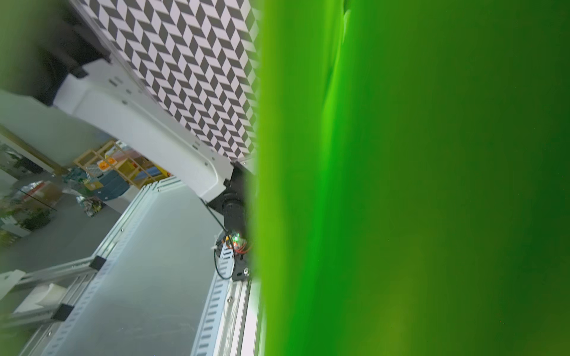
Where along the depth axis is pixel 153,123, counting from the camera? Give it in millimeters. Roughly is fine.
~273 millimeters

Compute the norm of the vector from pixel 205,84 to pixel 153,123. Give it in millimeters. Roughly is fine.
~319 millimeters

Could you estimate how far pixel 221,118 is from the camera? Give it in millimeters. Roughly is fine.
~600 millimeters

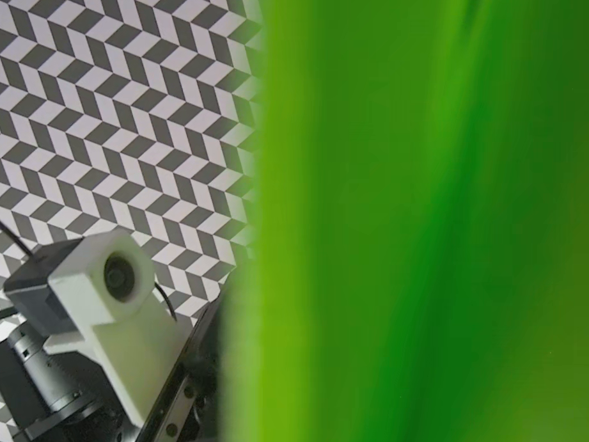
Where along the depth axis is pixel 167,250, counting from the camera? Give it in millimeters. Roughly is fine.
~547 millimeters

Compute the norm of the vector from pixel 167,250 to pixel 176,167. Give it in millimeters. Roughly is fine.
~98 millimeters

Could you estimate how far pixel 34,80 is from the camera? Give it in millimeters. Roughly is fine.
~505 millimeters

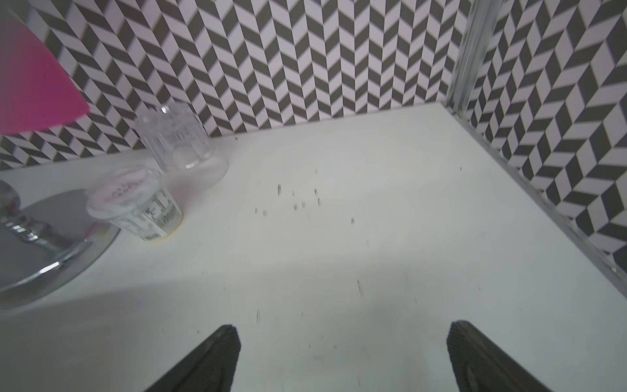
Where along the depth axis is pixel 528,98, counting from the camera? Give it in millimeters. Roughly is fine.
~343 millimeters

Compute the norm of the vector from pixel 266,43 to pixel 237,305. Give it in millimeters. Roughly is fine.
~388 millimeters

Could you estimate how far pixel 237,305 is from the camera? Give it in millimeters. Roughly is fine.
~214 millimeters

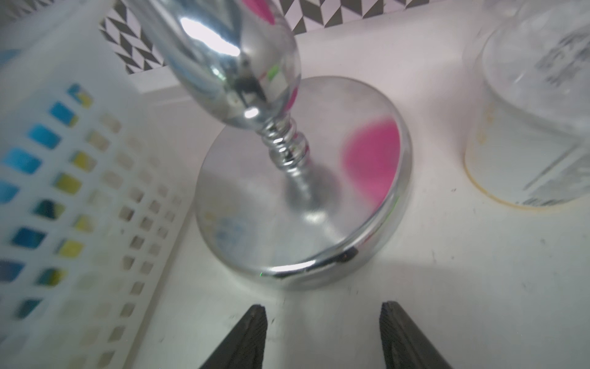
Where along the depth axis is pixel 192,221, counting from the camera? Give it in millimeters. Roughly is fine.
~159 millimeters

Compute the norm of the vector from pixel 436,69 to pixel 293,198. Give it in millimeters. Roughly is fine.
~152 millimeters

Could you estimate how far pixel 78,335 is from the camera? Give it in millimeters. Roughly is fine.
~101 millimeters

